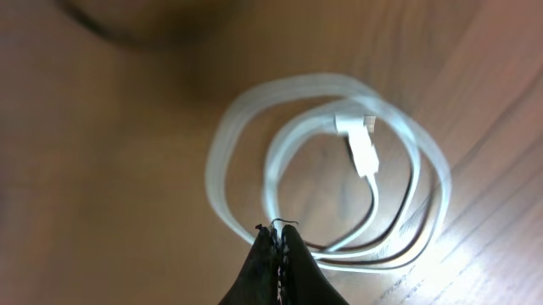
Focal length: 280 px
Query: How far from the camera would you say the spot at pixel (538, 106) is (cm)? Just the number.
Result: 16
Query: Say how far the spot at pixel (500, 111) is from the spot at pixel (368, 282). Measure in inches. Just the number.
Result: 5
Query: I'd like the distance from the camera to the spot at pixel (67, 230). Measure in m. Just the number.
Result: 0.20
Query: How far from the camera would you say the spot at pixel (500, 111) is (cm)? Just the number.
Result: 16
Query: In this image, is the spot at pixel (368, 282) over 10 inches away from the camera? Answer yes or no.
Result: no
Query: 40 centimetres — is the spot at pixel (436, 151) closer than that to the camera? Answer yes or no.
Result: yes
